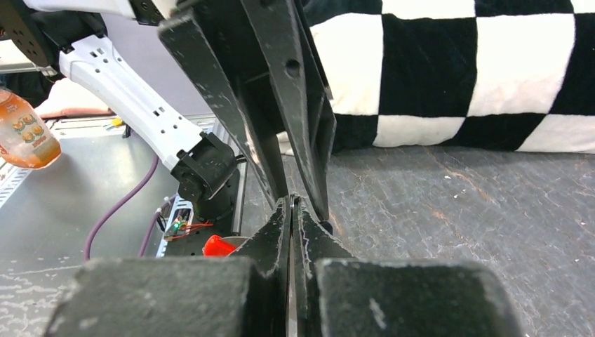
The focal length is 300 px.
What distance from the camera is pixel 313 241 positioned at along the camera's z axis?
0.089m

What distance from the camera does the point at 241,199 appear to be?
0.551m

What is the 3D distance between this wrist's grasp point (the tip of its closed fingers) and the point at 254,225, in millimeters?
377

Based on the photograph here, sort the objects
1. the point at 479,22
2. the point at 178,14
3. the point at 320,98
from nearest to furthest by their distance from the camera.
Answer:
the point at 178,14
the point at 320,98
the point at 479,22

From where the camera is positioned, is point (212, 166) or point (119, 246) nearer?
point (212, 166)

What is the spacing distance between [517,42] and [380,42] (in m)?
0.209

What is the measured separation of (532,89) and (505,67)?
0.220 ft

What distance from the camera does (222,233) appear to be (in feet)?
1.624

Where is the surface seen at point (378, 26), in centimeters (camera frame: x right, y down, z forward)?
(12.9, -22.3, 47.1)

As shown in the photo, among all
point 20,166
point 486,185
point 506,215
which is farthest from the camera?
point 20,166

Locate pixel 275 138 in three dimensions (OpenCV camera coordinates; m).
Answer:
(-0.014, -0.021, 0.205)

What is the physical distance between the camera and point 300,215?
11.5cm

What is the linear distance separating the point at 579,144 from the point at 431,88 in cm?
32.5

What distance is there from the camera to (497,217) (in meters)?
0.495

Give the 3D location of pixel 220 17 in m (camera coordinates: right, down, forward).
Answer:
(-0.038, -0.076, 0.151)

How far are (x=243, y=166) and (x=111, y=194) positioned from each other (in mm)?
257

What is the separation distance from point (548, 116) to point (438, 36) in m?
0.252

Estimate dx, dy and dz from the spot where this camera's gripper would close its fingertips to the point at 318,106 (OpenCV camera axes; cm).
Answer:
(1.5, -5.6, 3.9)

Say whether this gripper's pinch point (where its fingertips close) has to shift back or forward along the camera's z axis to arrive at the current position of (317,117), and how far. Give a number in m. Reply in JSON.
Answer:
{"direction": "forward", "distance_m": 0.034}

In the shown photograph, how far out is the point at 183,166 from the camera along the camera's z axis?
412 millimetres

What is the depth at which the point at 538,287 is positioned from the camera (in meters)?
0.410

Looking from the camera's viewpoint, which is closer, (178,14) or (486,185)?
(178,14)

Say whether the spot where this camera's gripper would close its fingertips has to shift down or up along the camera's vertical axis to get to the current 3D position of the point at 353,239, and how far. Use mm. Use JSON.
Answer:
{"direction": "down", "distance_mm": 94}

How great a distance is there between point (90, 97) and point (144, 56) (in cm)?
27.2

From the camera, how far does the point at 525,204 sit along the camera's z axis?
50.8 centimetres

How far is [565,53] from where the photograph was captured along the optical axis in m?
0.470

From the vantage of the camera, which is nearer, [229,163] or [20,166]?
[229,163]
